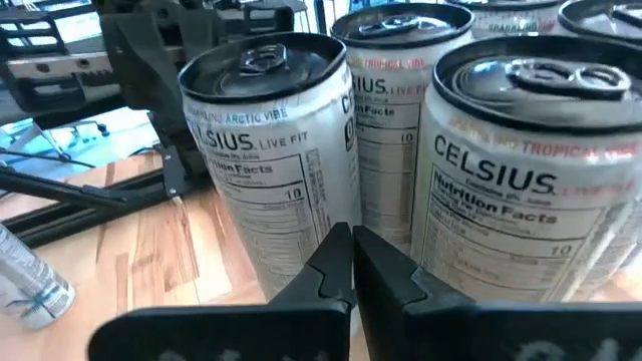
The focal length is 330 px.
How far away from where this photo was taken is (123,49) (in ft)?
0.618

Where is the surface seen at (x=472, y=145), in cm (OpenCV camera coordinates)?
(3.3, -0.8, 7.3)

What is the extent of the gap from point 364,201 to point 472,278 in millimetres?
68

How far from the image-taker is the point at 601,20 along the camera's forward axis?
0.363 feet

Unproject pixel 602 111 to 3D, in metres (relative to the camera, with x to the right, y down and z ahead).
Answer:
(0.057, -0.014, 0.067)

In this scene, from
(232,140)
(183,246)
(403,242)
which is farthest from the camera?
(183,246)

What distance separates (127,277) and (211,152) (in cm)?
41.8

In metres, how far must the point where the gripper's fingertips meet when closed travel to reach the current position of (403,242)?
0.059

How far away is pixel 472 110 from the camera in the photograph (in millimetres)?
71

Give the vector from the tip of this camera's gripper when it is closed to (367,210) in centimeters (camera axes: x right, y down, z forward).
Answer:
(0.9, -0.4, 4.8)

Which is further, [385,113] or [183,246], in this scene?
[183,246]

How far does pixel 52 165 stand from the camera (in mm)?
2293

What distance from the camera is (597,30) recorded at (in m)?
0.102

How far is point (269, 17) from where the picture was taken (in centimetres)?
23.8

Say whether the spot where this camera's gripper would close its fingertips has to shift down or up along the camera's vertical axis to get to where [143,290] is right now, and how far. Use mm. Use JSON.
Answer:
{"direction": "down", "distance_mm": 120}

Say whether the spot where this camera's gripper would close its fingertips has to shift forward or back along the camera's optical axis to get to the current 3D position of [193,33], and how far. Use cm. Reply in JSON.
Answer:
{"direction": "forward", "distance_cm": 9.5}

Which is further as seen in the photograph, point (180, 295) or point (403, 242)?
point (180, 295)

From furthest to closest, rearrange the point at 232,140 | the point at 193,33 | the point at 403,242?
the point at 193,33, the point at 403,242, the point at 232,140

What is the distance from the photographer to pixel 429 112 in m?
0.085

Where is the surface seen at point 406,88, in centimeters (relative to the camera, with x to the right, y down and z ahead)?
(2.7, -3.1, 11.0)

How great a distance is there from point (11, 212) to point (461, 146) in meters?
0.741

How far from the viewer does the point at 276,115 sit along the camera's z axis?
0.088m

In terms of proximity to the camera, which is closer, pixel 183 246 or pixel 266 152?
pixel 266 152

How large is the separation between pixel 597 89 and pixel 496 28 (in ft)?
0.214

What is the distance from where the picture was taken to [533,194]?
2.77 inches

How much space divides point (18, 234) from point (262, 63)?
0.606m

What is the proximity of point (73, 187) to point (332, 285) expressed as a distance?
55.2cm
